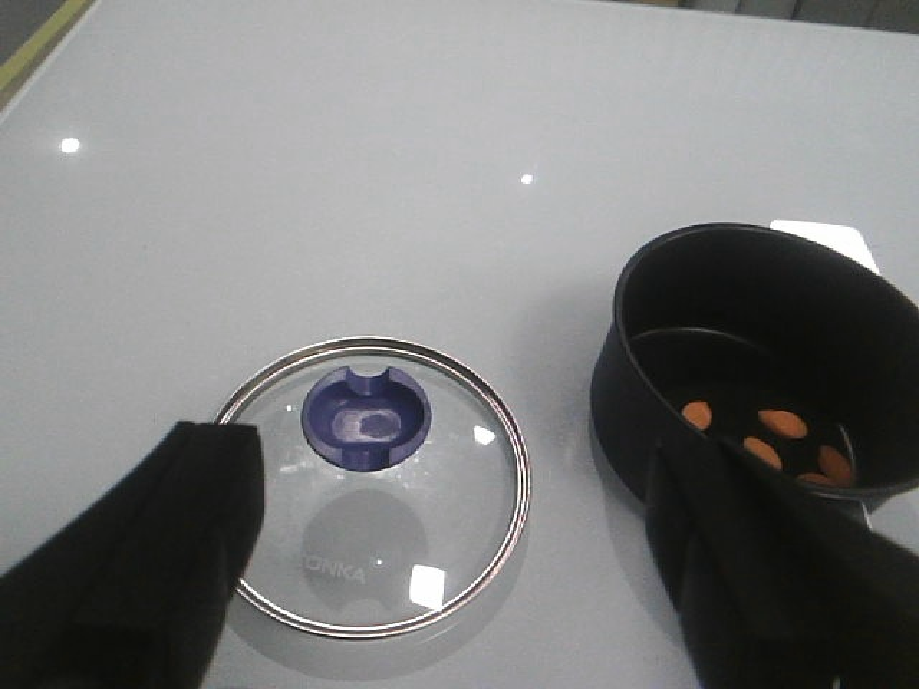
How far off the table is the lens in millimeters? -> Roughly 337 mm.
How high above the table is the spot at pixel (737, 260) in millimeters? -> Roughly 71 mm.
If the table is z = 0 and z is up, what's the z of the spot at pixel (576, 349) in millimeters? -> Roughly 0 mm.
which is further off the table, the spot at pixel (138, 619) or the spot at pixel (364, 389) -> The spot at pixel (138, 619).
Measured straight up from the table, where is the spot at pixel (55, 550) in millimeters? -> Roughly 259 mm.
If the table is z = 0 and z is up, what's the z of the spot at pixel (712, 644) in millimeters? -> Roughly 252 mm.
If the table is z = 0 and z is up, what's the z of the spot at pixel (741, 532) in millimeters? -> Roughly 258 mm.
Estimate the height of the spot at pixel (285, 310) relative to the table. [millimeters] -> Roughly 0 mm.
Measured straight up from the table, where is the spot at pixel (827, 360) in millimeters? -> Roughly 37 mm.
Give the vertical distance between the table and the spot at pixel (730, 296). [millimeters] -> Roughly 43 mm.
